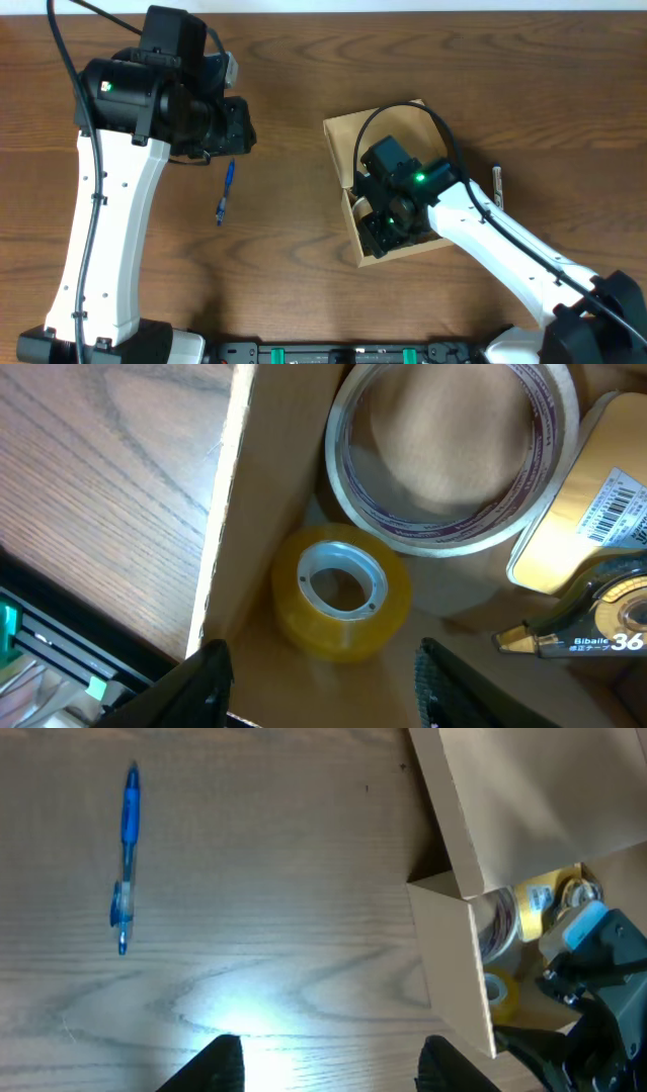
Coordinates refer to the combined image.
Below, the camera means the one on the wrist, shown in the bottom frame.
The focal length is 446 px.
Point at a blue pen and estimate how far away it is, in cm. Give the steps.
Location: (127, 860)
Edge pixels: (119, 954), (132, 764)
Size in pixels = sqrt((132 - 119)^2 + (954 - 764)^2) = 190 px
Real size ≈ 14.7 cm
Distance from the camera = focal length * real size / size in pixels = 446 * 14.7 / 190 = 34.5 cm
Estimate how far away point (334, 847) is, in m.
0.387
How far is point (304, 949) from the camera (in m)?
0.396
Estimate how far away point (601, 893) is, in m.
0.429
